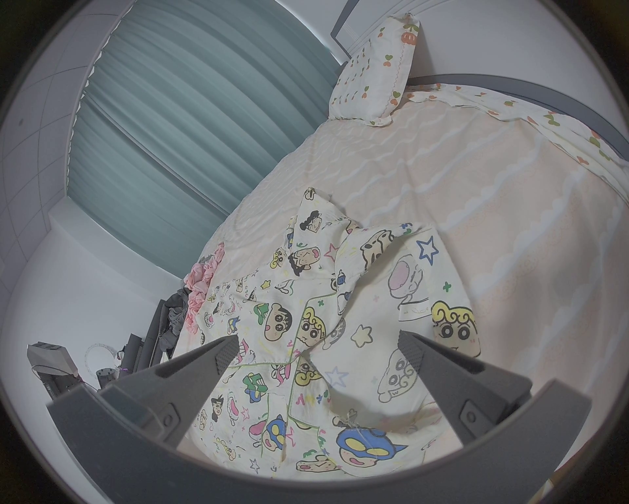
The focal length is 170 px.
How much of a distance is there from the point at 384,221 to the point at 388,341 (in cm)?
15.1

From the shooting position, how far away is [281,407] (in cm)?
16.2

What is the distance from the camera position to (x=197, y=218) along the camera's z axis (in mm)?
1633

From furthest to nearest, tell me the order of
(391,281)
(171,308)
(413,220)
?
1. (171,308)
2. (413,220)
3. (391,281)

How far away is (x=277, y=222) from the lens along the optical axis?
46.1 centimetres

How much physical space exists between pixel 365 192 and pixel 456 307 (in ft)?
0.751

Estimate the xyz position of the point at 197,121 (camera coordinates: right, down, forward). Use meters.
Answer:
(-0.966, -1.081, 1.003)

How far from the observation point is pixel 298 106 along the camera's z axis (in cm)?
109.9

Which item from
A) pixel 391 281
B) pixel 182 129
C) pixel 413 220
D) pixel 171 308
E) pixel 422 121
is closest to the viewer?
pixel 391 281

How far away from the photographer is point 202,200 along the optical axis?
4.951 ft

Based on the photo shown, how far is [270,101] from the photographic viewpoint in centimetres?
102.1

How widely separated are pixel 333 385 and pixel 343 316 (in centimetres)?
7.4

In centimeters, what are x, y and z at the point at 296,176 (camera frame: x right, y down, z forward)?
(-6.7, -29.0, 61.4)

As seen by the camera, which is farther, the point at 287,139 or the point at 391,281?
the point at 287,139

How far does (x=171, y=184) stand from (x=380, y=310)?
2.042 metres

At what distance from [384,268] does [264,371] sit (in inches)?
8.52

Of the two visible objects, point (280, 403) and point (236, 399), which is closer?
point (280, 403)

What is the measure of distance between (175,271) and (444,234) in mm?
3117

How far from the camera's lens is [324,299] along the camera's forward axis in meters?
0.207

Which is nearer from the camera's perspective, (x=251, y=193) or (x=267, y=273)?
(x=267, y=273)

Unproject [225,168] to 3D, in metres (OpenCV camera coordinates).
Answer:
(-0.803, -0.755, 1.336)

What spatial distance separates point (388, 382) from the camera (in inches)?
4.36

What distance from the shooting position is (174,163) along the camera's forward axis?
3.917ft
